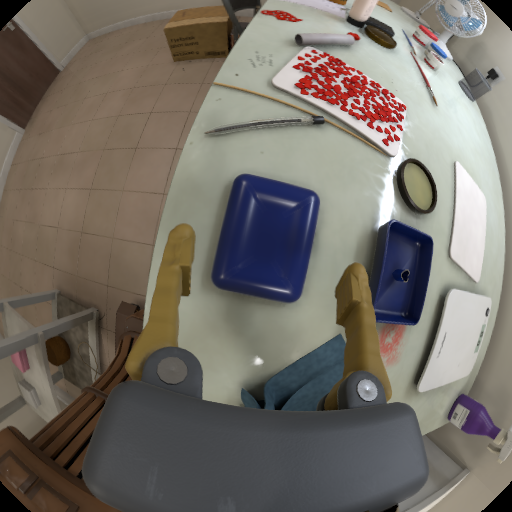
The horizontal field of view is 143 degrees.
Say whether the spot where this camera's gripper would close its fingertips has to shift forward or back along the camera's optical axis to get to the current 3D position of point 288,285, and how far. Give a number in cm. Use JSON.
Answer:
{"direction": "forward", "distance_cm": 4.8}

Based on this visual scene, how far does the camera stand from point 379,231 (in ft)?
0.648

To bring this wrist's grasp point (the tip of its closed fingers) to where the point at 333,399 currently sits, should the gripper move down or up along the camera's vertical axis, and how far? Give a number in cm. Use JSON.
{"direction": "down", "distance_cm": 4.9}

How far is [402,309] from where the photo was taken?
206 millimetres

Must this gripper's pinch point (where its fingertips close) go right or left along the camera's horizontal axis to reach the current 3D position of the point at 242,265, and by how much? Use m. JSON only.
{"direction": "left", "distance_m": 0.022}

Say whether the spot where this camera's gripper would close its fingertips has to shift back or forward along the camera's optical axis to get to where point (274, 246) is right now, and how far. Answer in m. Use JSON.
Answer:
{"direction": "forward", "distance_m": 0.049}

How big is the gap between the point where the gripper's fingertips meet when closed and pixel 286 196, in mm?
77

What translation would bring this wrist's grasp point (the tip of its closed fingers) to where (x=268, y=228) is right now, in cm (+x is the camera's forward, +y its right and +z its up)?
(4.9, 0.1, 2.8)

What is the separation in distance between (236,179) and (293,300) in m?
0.127

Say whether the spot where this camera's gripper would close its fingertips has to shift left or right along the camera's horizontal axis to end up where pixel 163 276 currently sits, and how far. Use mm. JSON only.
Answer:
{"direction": "left", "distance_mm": 51}

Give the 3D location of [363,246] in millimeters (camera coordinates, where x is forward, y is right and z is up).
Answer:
(205, 118, 10)

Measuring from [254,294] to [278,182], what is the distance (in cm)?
10.8

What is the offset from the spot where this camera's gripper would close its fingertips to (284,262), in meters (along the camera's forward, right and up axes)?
(0.049, 0.016, -0.003)

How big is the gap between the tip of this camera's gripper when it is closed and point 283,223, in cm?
6.1

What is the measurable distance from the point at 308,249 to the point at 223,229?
0.265 feet

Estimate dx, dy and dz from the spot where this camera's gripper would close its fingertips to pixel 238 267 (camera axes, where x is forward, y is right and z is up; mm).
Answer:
(46, -25, -7)

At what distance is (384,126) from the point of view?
7.97 inches

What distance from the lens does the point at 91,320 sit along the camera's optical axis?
0.831 m

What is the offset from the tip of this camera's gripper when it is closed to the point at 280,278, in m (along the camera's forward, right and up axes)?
(0.048, 0.012, -0.017)

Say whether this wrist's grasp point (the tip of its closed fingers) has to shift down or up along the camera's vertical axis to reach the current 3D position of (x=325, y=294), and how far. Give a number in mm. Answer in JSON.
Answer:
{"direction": "down", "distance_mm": 37}
